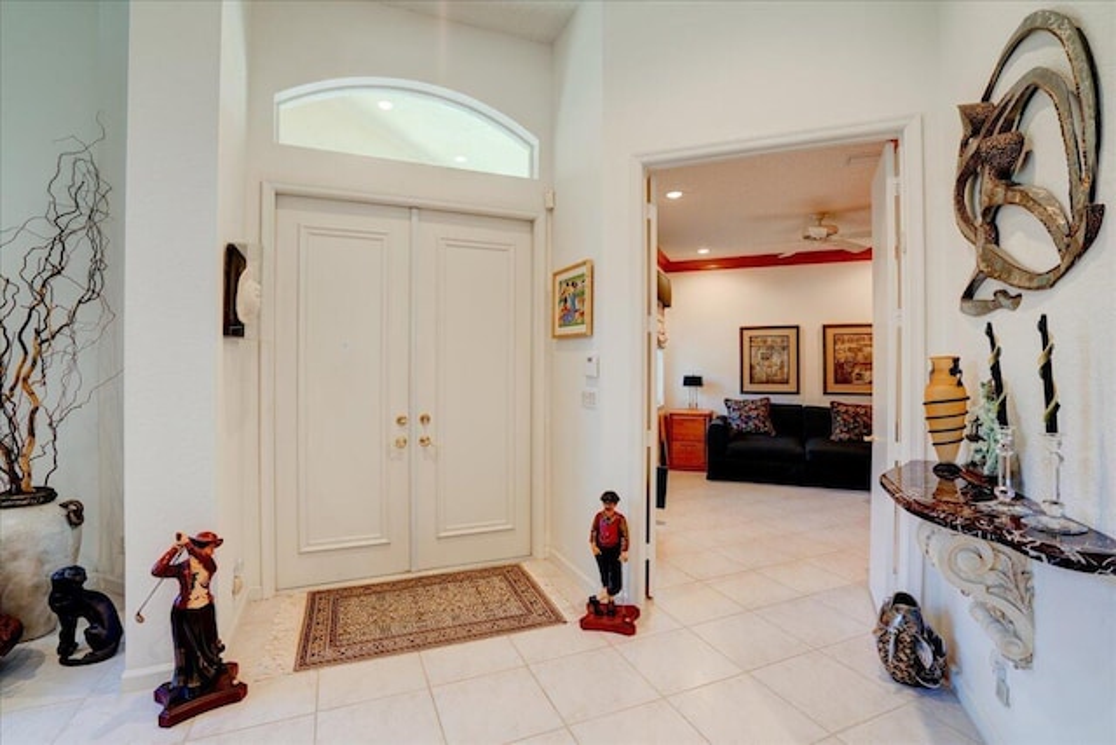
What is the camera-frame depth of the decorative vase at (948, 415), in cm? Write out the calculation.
Edge pixels: (945, 355), (945, 463)
Actual span across the line of sight ≈ 37.1 cm
Span in pixels = 463 - 355 = 108 px
Focal length ≈ 530 px
Depth = focal length · actual span / span in pixels = 530 · 37.1 / 108 = 182.1 cm
